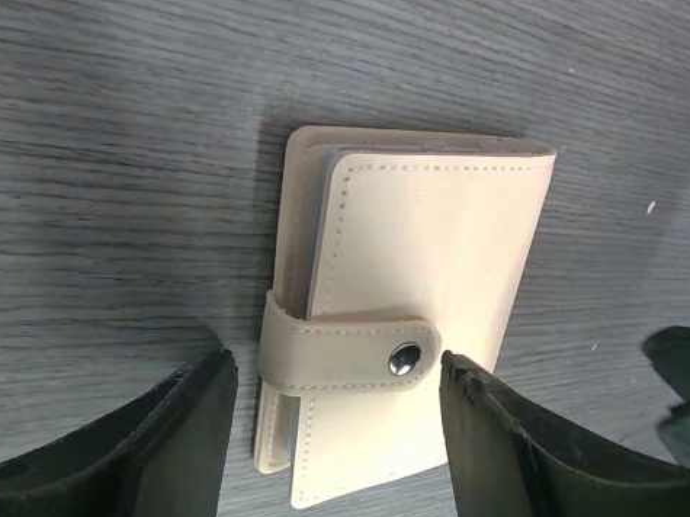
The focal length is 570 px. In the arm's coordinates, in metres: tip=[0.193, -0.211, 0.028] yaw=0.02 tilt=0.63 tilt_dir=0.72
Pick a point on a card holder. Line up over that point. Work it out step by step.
Card holder: at (406, 227)
Where the gripper would land: (334, 364)
Offset right in the image ≈ 0.017 m
Offset up in the image ≈ 0.037 m
Image right, in the arm's axes = (cos(yaw), sin(yaw)) = (cos(0.02), sin(0.02)) = (1.000, 0.020)
Image up, in the arm's axes = (-sin(yaw), cos(yaw)) = (-0.020, 1.000)
Move = offset right × image right + offset up × image up = 0.017 × (1.000, 0.020) + 0.037 × (-0.020, 1.000) = (0.016, 0.037) m
Target = tip + move = (0.193, -0.211) + (0.016, 0.037) = (0.209, -0.174) m
Length of the move = √(0.016² + 0.037²) = 0.040 m
Lined up before the move (within 0.02 m)? 0.040 ≥ 0.02, so no
